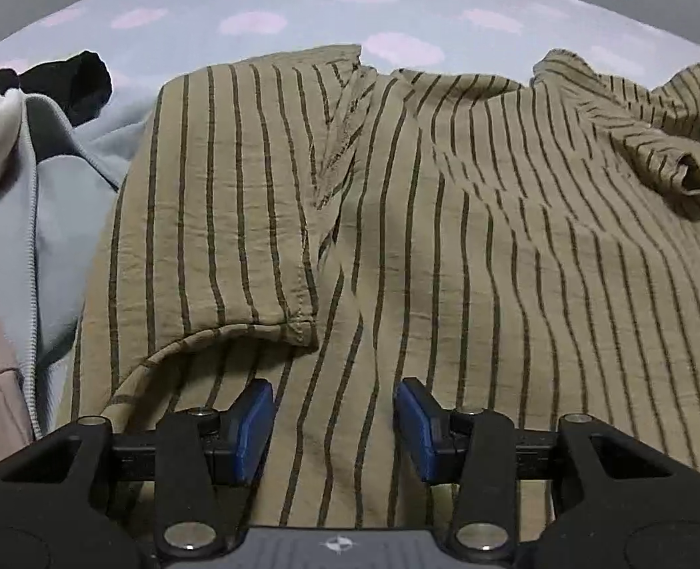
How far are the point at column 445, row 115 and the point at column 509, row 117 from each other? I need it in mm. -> ~44 millimetres
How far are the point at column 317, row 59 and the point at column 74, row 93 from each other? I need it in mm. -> ~163 millimetres
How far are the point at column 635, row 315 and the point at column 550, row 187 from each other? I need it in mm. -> ~97 millimetres
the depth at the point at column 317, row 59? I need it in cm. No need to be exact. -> Approximately 25 centimetres.
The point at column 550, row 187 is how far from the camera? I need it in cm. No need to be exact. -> That's 25 centimetres.
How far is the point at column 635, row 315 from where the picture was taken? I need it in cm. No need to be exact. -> The point at column 635, row 315 sits about 18 centimetres away.
